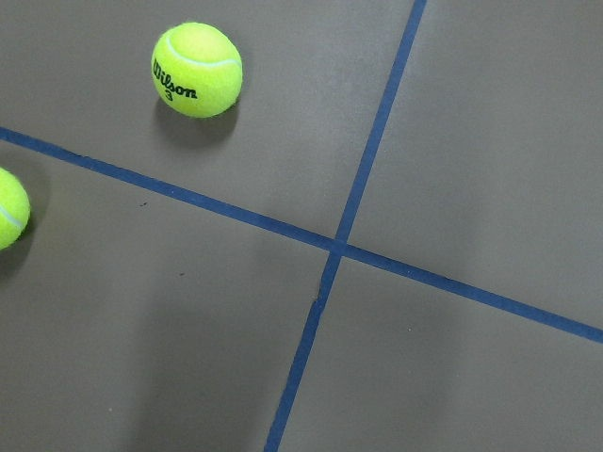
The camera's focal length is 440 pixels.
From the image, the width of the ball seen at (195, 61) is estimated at 6 cm.
